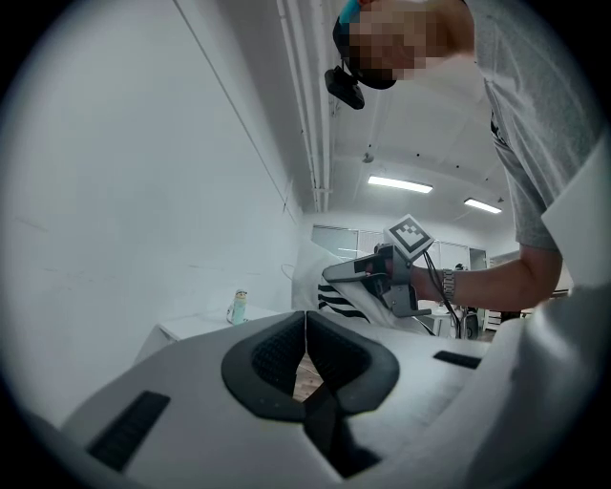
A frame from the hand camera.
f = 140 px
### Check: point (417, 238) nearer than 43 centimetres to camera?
yes

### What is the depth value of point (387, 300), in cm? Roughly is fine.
20

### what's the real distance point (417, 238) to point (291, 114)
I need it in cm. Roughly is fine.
273

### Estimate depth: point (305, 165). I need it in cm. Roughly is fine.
276

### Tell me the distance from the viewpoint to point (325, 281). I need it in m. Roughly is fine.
0.25

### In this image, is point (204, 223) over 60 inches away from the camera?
no

